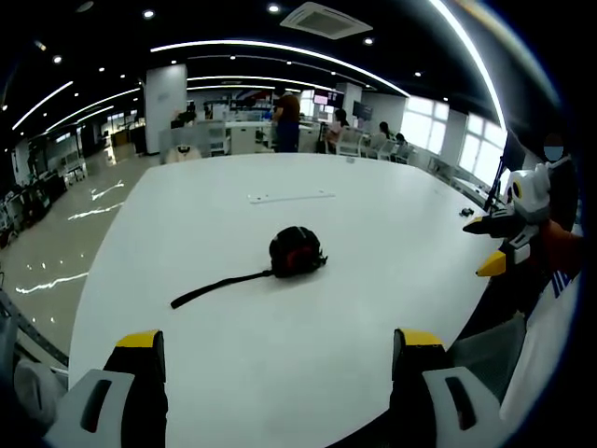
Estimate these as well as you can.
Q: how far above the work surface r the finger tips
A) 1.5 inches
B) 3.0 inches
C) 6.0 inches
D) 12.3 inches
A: C
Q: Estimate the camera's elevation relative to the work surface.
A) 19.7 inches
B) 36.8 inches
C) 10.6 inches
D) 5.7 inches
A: C
